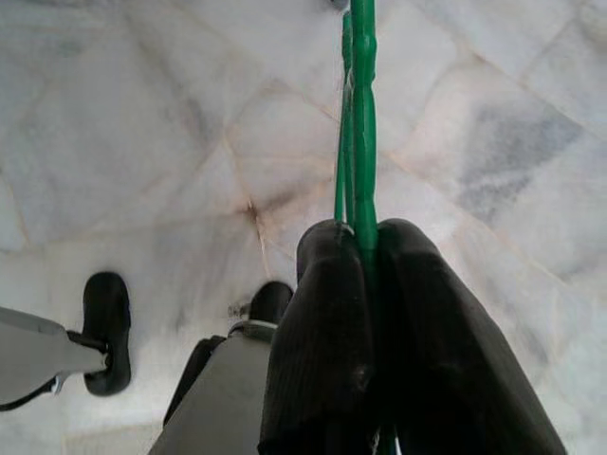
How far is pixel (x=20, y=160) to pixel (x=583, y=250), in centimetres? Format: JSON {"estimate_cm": 97.2}
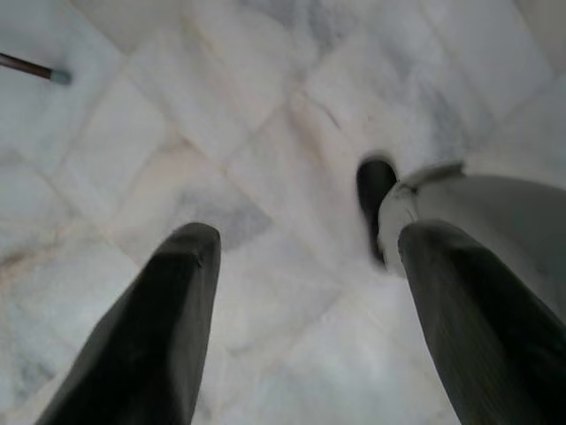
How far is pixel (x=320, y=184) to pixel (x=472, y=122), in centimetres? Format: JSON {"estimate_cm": 26.7}
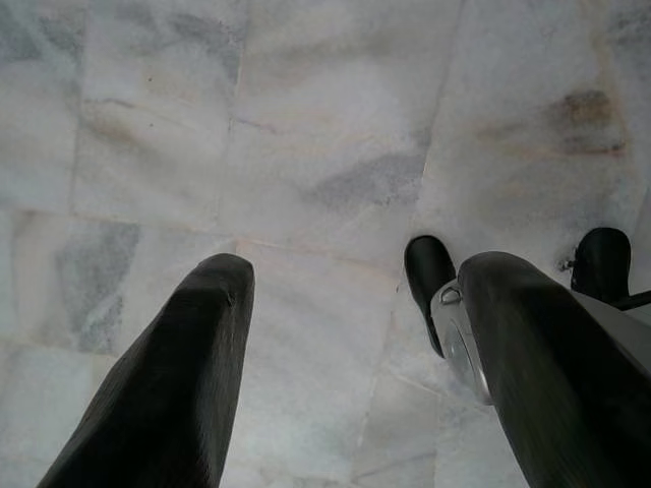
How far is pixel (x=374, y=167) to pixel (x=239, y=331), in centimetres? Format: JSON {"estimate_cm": 57.5}
